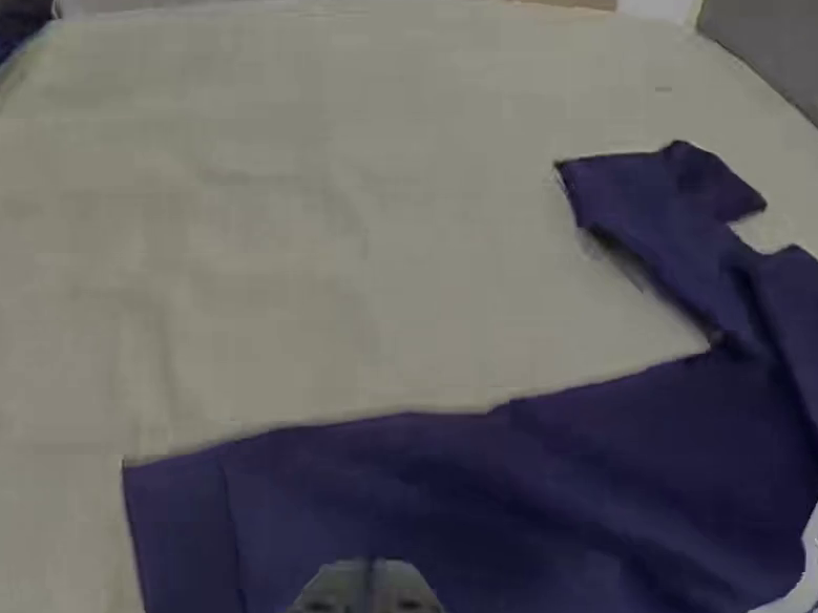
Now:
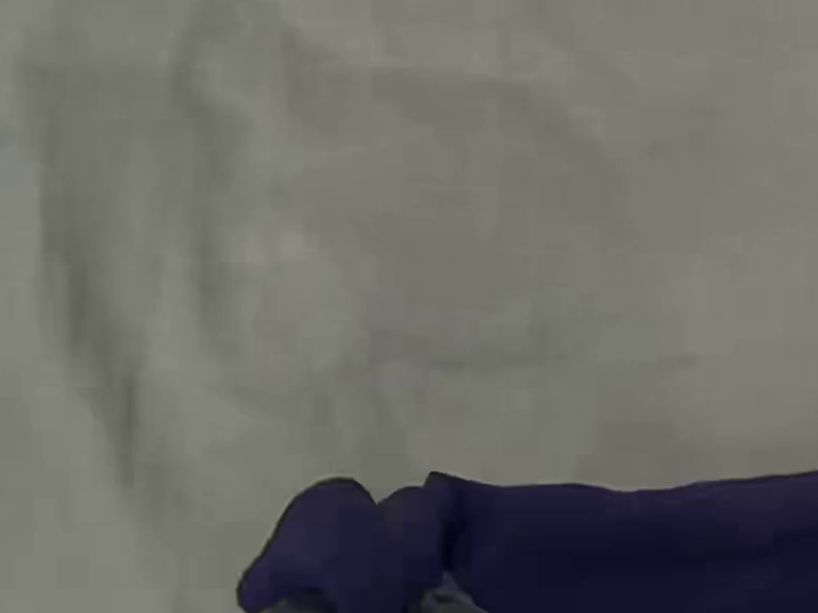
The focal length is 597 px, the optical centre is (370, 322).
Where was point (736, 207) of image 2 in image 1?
[479, 312]
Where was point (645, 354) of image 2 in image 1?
[419, 394]
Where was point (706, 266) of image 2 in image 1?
[455, 346]
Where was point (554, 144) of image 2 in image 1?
[369, 299]
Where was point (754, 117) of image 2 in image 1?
[503, 256]
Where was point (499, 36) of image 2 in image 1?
[342, 243]
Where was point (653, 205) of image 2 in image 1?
[424, 321]
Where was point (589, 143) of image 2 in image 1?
[389, 295]
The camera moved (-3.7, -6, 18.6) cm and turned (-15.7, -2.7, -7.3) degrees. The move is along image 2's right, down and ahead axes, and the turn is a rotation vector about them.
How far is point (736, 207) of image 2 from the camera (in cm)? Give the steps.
Match in image 1: (479, 312)
Lens distortion: too large to triangulate
Depth ≈ 19.5 cm
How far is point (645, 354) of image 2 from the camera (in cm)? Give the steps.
Match in image 1: (419, 394)
Lens distortion: too large to triangulate
Depth ≈ 17.1 cm
